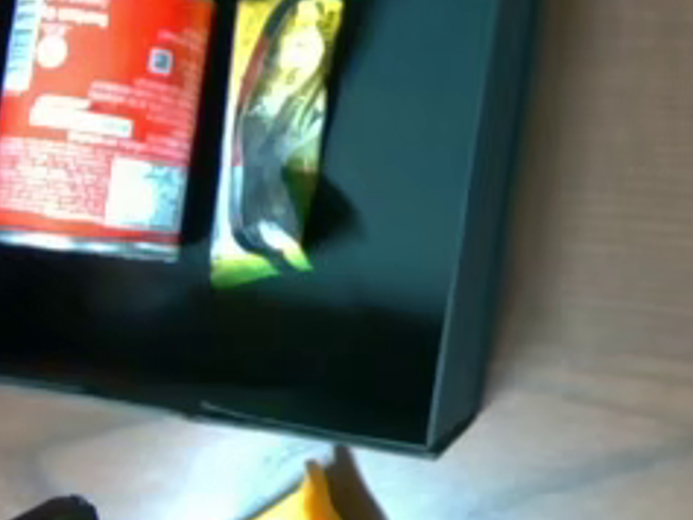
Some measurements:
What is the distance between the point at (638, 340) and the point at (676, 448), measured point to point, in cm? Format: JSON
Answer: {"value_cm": 4.4}
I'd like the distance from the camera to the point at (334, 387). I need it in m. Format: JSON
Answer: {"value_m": 0.390}
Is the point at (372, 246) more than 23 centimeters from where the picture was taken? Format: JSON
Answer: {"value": true}
